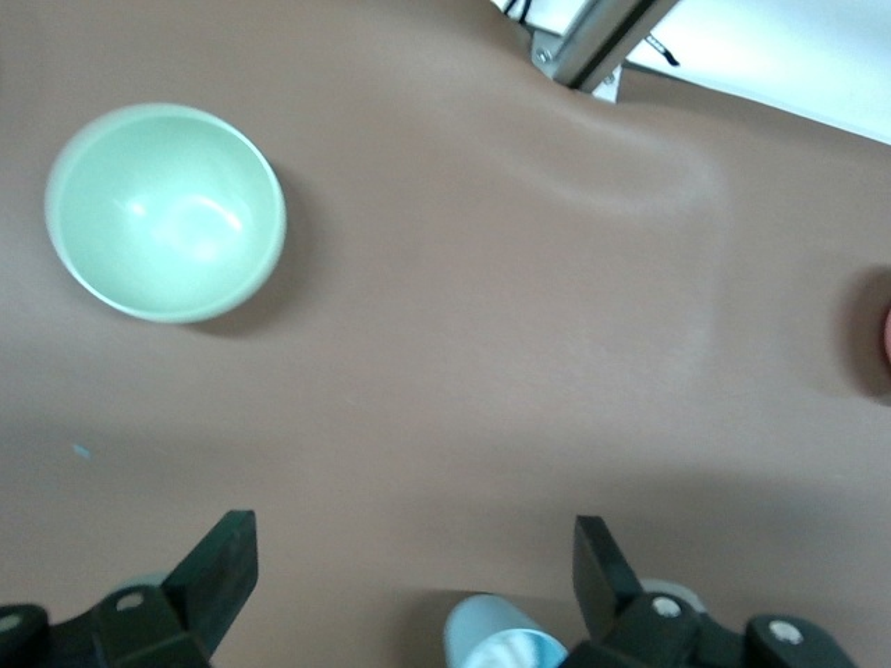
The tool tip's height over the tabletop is 0.242 meters.
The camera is 0.407 meters above the tabletop.
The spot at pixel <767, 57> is 0.016 meters above the tabletop.
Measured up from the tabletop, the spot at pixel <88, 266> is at 0.043 meters.
